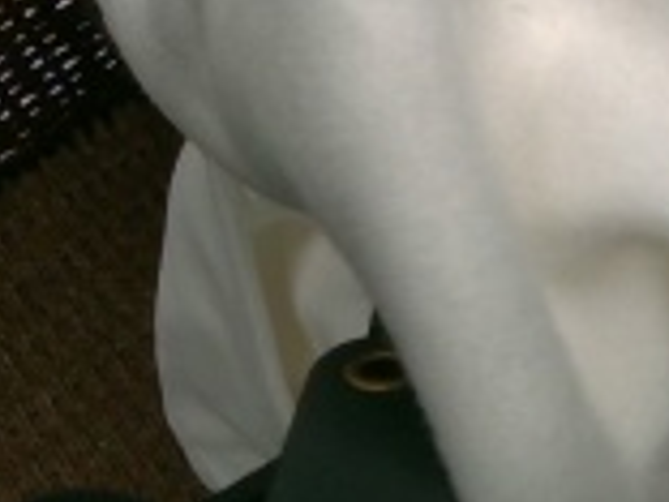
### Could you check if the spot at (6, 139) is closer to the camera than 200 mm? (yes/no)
no

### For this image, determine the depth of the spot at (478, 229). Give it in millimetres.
around 62 mm

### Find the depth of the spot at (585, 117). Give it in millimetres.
around 64 mm

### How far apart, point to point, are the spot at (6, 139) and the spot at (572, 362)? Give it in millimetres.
around 405 mm

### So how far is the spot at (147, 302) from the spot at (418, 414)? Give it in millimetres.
around 357 mm

